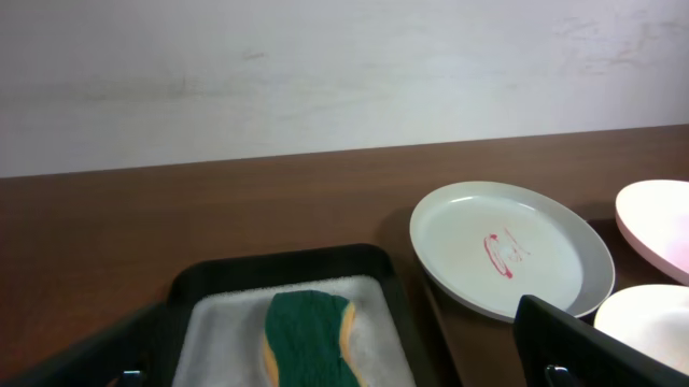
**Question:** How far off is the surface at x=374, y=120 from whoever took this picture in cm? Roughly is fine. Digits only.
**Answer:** 62

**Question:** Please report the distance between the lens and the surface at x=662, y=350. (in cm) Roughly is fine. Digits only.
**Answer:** 27

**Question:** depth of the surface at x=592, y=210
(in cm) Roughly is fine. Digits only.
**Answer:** 45

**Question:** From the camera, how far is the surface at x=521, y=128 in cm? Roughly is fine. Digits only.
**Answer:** 67

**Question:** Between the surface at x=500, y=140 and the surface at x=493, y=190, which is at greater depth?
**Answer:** surface at x=500, y=140

